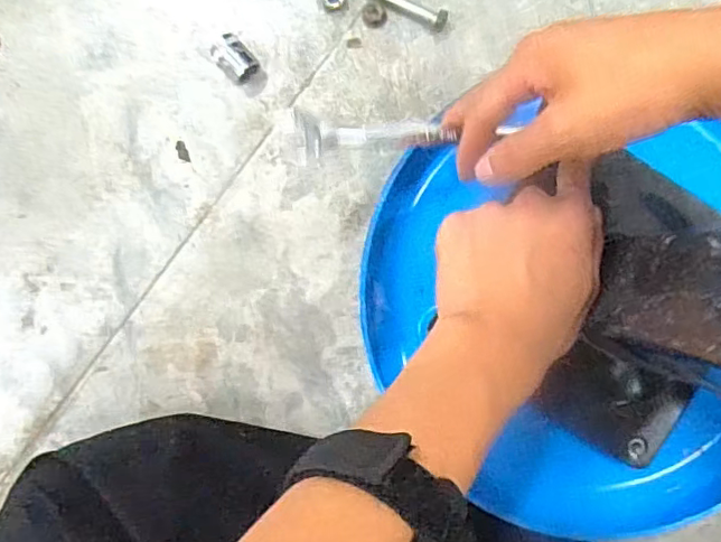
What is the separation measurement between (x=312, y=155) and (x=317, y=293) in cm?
9.0

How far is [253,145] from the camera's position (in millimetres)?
416

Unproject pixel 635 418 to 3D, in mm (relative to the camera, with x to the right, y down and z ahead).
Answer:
(170, 91, 387)

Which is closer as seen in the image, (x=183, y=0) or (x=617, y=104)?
(x=617, y=104)

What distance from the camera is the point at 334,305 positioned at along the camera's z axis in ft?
1.36

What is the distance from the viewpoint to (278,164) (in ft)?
1.36

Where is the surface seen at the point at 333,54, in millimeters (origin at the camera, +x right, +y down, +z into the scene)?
(-18, -140, 416)

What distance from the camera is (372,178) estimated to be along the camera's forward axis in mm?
414

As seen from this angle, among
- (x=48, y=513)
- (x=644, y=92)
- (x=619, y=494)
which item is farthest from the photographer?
(x=619, y=494)

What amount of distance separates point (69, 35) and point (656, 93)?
357 mm

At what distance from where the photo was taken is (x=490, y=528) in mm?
358

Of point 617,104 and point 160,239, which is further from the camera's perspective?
point 160,239

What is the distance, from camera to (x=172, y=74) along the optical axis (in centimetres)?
41.6

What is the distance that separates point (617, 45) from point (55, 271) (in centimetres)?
35.4

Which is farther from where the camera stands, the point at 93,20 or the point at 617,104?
the point at 93,20

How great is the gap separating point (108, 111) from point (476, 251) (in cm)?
25.7

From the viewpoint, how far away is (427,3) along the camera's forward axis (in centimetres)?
41.3

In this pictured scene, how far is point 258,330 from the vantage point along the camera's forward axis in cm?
41.4

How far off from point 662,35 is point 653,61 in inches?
0.40

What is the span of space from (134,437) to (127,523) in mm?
59

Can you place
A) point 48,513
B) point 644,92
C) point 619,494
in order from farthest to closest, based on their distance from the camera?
point 619,494, point 48,513, point 644,92

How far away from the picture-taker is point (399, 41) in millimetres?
414

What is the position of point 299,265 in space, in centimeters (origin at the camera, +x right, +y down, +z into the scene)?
(-3.9, -0.3, 41.5)
